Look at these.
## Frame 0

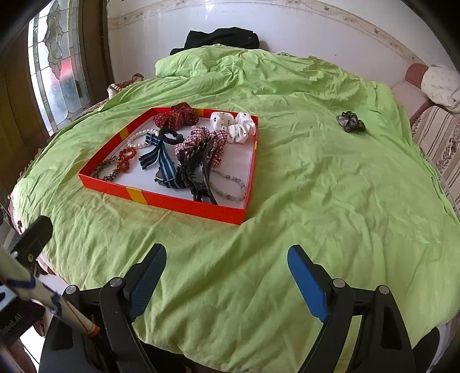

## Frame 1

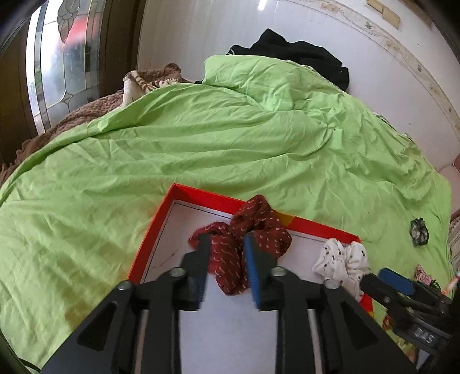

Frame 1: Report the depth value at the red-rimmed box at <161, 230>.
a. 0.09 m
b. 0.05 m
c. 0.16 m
c
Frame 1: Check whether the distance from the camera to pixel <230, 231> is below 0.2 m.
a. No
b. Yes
b
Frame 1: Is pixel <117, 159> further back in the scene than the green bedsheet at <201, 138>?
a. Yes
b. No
b
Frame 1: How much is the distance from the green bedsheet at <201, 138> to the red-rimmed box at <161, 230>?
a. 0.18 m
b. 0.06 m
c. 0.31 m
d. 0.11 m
a
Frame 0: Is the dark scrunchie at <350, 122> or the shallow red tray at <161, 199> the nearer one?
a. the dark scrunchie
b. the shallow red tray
b
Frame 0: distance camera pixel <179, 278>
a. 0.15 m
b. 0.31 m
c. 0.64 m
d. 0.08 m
a
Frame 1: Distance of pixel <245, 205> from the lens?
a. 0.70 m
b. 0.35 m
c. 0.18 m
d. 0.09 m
c
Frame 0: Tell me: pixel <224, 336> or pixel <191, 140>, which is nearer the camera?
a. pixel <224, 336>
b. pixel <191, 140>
a
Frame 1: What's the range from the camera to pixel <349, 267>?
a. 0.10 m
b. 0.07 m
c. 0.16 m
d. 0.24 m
c
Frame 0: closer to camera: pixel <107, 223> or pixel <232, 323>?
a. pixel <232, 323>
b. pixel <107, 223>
a
